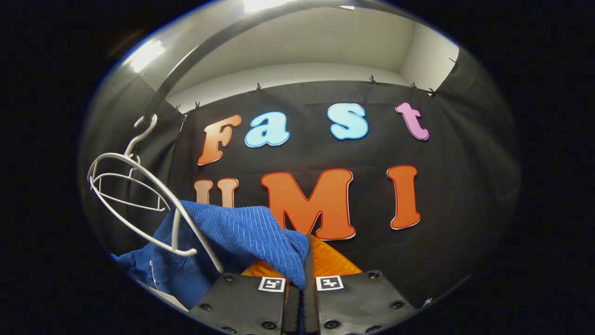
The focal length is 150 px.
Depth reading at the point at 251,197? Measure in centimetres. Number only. 56.4
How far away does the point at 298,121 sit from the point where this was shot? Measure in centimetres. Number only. 66.3
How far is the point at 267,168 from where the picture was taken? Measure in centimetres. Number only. 59.8
